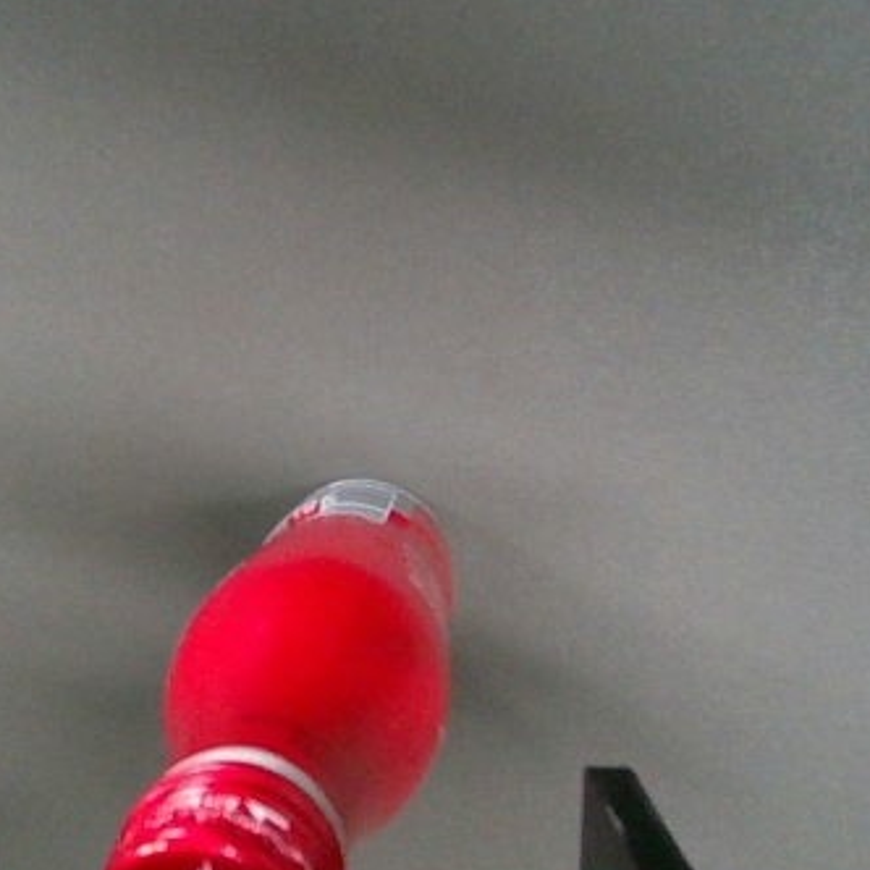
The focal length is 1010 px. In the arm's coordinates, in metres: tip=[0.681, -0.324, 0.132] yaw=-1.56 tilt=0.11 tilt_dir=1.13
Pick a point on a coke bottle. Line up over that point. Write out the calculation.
Coke bottle: pixel (302, 753)
Where the gripper would land: (273, 785)
Offset right in the image ≈ 0.007 m
Offset up in the image ≈ 0.013 m
Image right, in the arm's axes = (cos(yaw), sin(yaw)) = (cos(-1.56), sin(-1.56)) = (0.011, -1.000)
Image up, in the arm's axes = (-sin(yaw), cos(yaw)) = (1.000, 0.011)
Move = offset right × image right + offset up × image up = 0.007 × (0.011, -1.000) + 0.013 × (1.000, 0.011) = (0.013, -0.007) m
New position = tip + move = (0.681, -0.324) + (0.013, -0.007) = (0.694, -0.331) m
Distance to move = √(0.013² + (-0.007)²) = 0.015 m
Lined up to begin with (within 0.02 m)? 0.015 < 0.02, so yes
